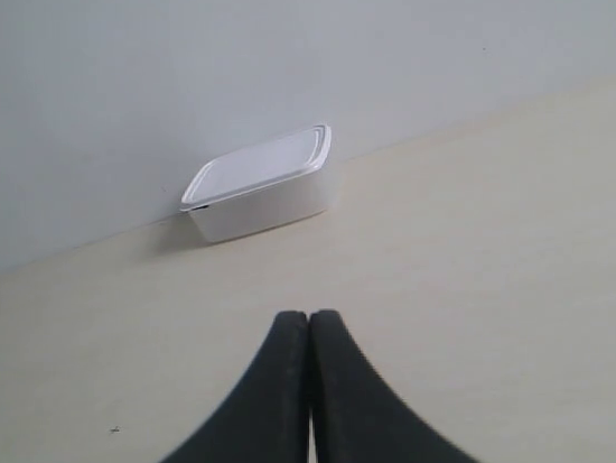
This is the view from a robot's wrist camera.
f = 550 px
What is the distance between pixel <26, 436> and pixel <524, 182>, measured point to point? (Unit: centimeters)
49.9
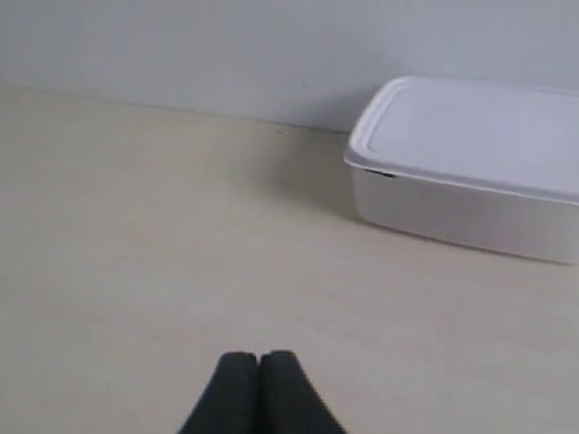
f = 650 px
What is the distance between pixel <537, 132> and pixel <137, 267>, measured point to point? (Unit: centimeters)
30.0
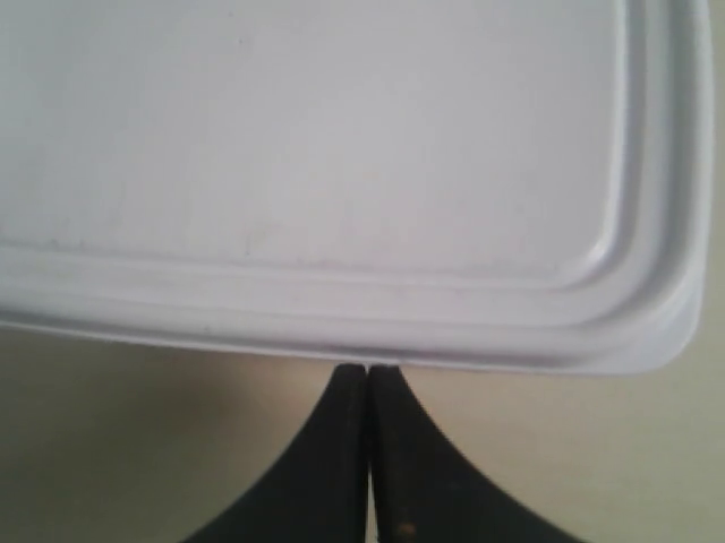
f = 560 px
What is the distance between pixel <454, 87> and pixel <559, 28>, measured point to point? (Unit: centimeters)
3.6
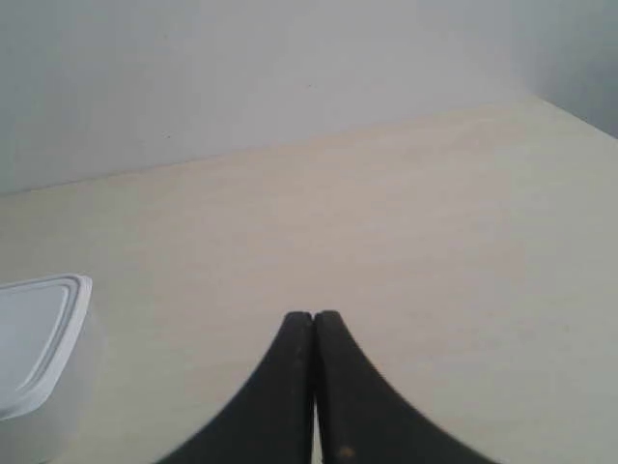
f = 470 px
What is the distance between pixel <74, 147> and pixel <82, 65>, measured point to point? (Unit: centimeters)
11.6
